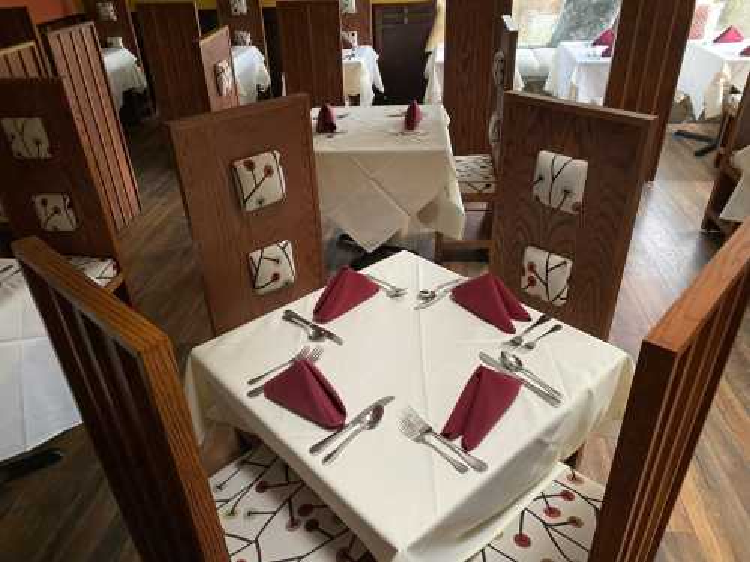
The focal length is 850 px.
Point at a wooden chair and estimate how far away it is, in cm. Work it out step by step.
Pixel: (483, 165)
Edge pixels: (441, 261), (510, 18)
Size in the image = sqrt((510 - 441)^2 + (261 - 18)^2) = 253 px
Physical size ≈ 105.1 cm
Depth = focal length * physical size / size in the image = 850 * 105.1 / 253 = 353.1 cm
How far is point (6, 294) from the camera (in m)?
2.230
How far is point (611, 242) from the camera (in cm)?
221.5
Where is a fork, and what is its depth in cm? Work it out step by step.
Pixel: (297, 357)
Edge pixels: (248, 394), (321, 348)
Size in the image = sqrt((321 - 248)^2 + (394 - 348)^2) = 86 px
Physical size ≈ 19.9 cm
Depth = focal length * physical size / size in the image = 850 * 19.9 / 86 = 196.7 cm
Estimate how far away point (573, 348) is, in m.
1.934
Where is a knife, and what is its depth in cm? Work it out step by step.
Pixel: (350, 424)
Edge pixels: (311, 453), (392, 396)
Size in the image = sqrt((392 - 311)^2 + (453 - 396)^2) = 99 px
Physical size ≈ 19.9 cm
Depth = focal length * physical size / size in the image = 850 * 19.9 / 99 = 170.9 cm
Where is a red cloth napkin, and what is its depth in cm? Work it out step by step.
Pixel: (480, 406)
Edge pixels: (455, 438), (504, 373)
Size in the image = sqrt((504 - 455)^2 + (438 - 373)^2) = 81 px
Physical size ≈ 16.8 cm
Depth = focal length * physical size / size in the image = 850 * 16.8 / 81 = 176.3 cm
